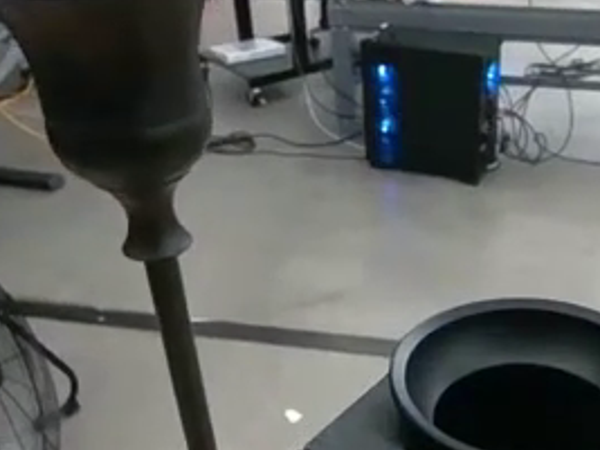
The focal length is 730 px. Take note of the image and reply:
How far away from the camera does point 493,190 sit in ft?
8.44

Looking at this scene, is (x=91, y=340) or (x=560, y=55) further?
(x=560, y=55)

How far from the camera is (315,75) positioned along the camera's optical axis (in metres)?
3.48

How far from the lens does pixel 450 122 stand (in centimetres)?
256.2

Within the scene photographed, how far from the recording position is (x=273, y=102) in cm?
346.1

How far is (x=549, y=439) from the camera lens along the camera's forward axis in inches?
3.86

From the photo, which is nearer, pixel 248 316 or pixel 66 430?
pixel 66 430

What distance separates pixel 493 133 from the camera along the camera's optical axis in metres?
2.63

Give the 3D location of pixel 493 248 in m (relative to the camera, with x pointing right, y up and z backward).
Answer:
(0.612, -0.073, -2.245)

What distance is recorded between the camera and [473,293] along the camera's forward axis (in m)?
2.05

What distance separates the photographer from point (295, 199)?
265.0cm

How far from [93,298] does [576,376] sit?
2.23 m

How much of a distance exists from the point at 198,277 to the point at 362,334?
22.91 inches

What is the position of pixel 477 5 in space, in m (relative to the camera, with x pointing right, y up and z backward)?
(0.633, 0.780, -2.570)

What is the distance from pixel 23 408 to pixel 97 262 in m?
0.89

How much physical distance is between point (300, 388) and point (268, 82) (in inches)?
77.91

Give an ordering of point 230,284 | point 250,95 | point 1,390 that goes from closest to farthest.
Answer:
1. point 1,390
2. point 230,284
3. point 250,95
